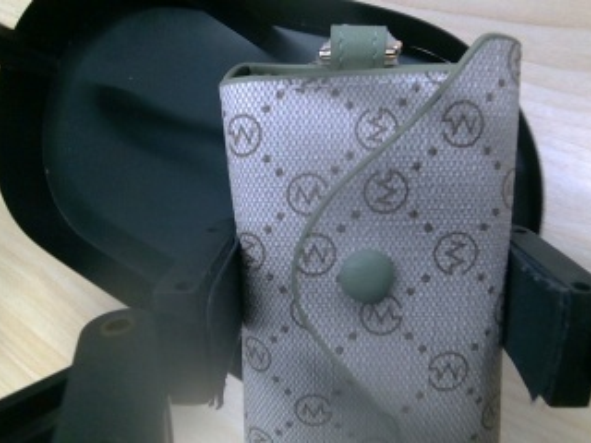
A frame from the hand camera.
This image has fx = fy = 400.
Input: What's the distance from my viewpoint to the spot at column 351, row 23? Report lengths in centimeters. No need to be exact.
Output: 16cm.
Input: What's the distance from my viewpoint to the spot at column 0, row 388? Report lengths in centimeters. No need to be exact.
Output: 29cm.
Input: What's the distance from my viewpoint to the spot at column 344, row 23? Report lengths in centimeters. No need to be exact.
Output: 16cm.
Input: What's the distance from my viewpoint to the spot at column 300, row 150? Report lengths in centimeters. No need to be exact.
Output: 8cm.
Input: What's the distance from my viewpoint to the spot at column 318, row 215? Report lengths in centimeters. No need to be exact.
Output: 8cm.
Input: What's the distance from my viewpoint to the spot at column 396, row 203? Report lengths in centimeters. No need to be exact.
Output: 7cm.
